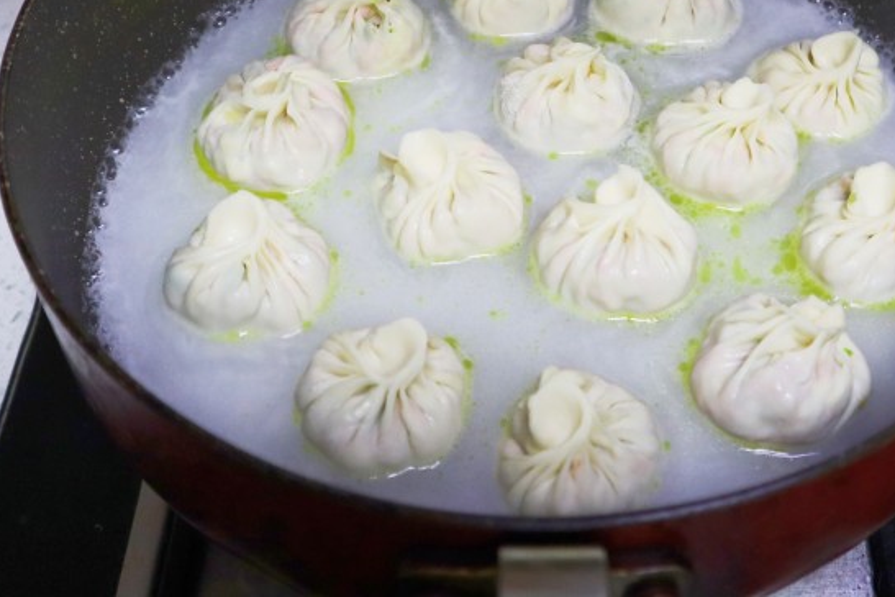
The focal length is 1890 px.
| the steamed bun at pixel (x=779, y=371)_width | 5.0 cm |
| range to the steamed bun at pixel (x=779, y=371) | 52.8 cm |
